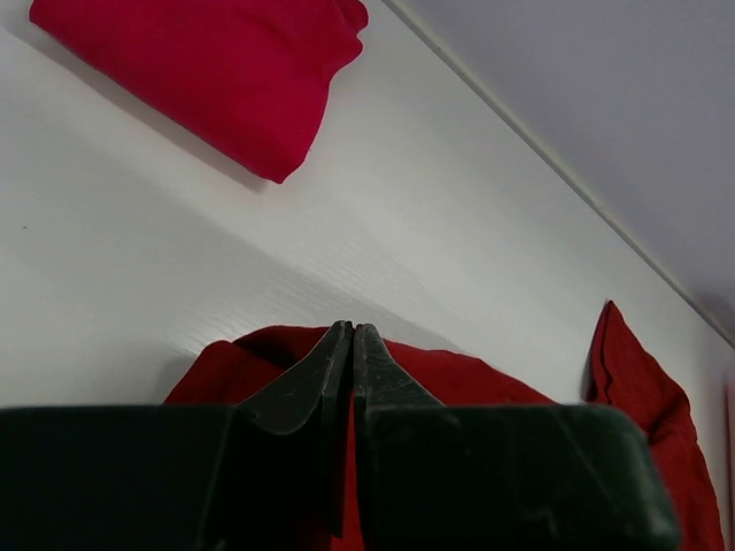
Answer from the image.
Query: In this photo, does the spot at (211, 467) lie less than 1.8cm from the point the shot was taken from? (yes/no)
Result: No
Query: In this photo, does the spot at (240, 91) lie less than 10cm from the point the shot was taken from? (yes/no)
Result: No
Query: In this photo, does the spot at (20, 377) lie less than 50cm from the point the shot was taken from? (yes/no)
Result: Yes
